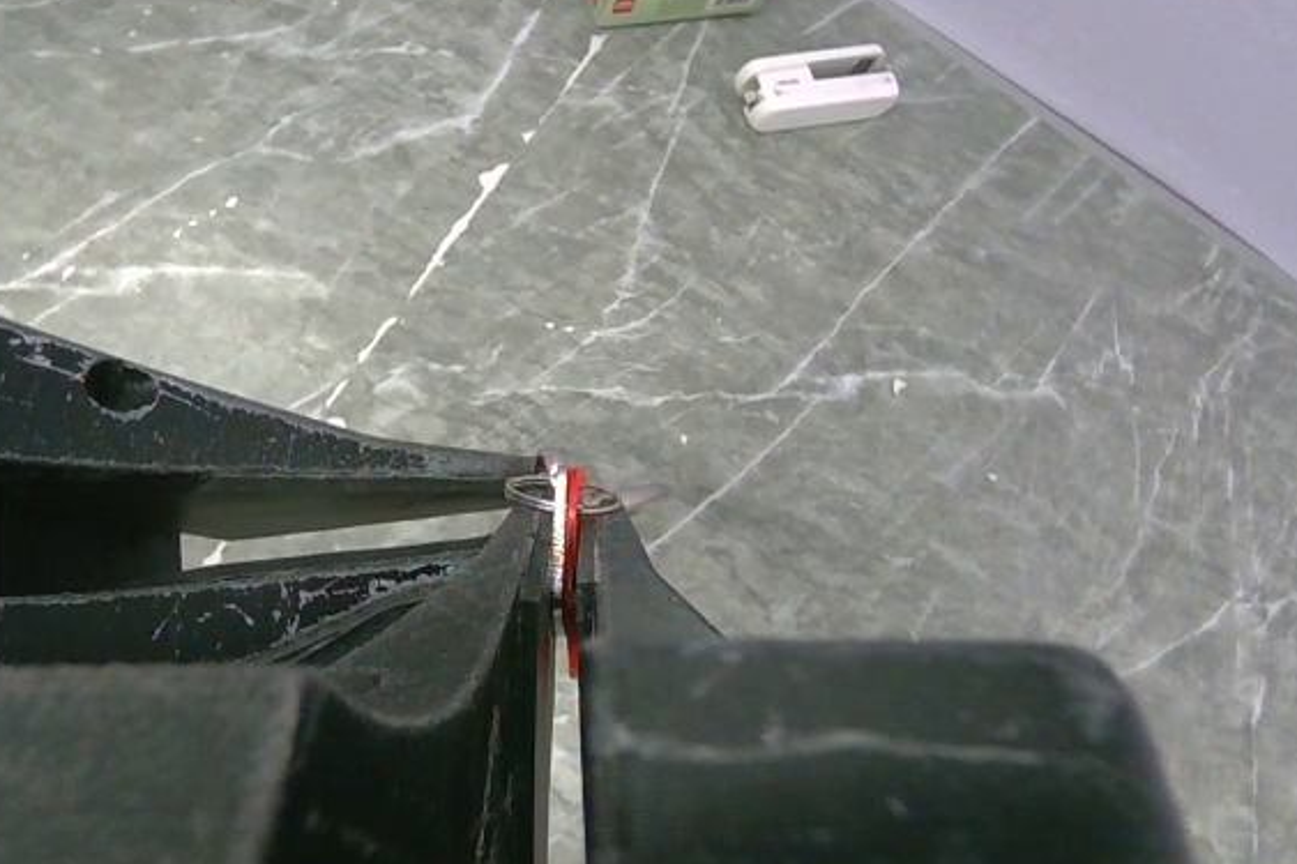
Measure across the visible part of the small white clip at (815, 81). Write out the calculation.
Real span ≈ 4.3 cm
Edge pixels: (812, 51), (821, 122)
Span in pixels = √((821 − 812)² + (122 − 51)²) = 72 px
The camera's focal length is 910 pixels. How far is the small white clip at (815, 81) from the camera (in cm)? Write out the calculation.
Distance from the camera = focal length × real span ÷ span in pixels = 910 × 4.3 ÷ 72 = 54.3 cm
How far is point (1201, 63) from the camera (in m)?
0.577
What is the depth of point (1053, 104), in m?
0.643
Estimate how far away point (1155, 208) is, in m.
0.635
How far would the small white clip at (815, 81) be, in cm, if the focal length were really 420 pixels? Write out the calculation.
Distance from the camera = focal length × real span ÷ span in pixels = 420 × 4.3 ÷ 72 = 25.1 cm
